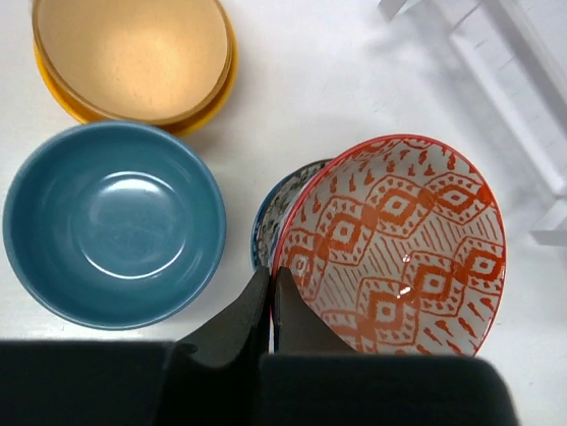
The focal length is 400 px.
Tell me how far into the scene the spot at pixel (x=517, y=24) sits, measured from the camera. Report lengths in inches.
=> approx. 8.2 in
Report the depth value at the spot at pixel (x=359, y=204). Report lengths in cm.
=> approx. 19.9 cm
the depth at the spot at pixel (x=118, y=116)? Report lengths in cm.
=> approx. 23.3 cm
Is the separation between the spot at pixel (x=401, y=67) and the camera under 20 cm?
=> no
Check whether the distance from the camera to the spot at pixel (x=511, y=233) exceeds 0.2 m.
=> yes
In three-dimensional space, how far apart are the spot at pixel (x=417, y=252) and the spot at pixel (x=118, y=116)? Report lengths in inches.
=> approx. 7.2 in
